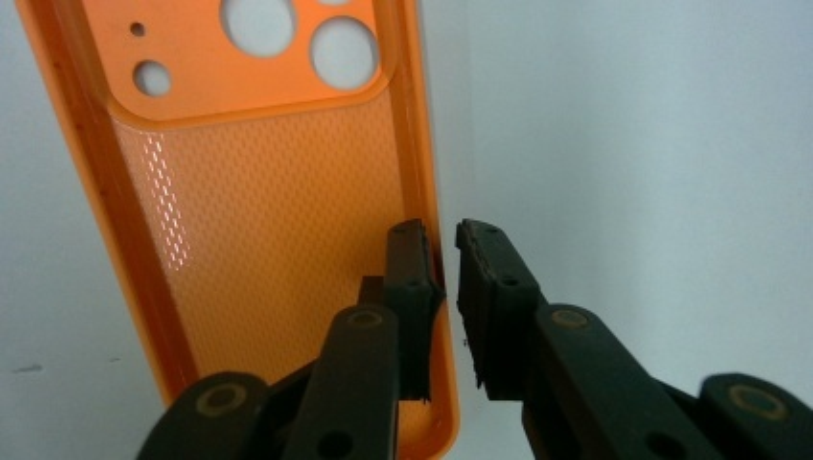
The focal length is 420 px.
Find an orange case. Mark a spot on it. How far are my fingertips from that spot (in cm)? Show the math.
Where the fingertips would meet: pixel (438, 253), depth ≈ 11.2 cm
Orange case: pixel (255, 173), depth ≈ 10.2 cm
Ahead = object depth - fingertip depth = 10.2 - 11.2 = -1.0 cm
Right of the fingertips ≈ -4.5 cm
Down from the fingertips ≈ -2.0 cm
Distance = √(ahead² + right² + down²) = √((-1.0)² + (-4.5)² + (-2.0)²) = 5.0 cm
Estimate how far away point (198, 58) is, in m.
0.093
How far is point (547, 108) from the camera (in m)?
0.115
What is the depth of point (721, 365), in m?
0.150
